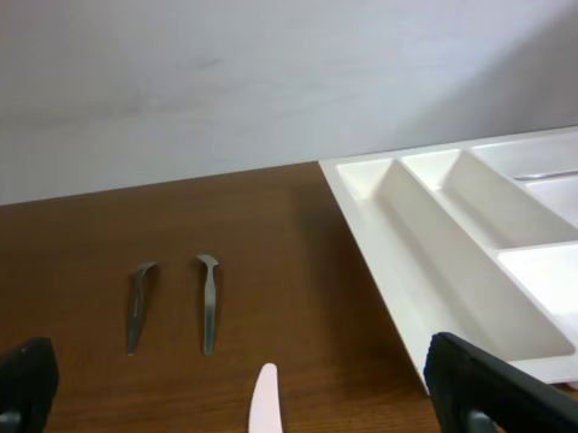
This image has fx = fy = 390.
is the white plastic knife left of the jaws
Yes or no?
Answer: No
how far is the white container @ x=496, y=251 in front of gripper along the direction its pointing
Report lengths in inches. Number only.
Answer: 7.6
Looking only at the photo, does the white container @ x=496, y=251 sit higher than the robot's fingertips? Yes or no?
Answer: Yes
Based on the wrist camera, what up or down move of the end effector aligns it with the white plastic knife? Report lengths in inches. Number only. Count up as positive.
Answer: -6.4
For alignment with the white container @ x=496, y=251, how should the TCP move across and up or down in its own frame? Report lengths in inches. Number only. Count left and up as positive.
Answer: (-7.9, -3.4)
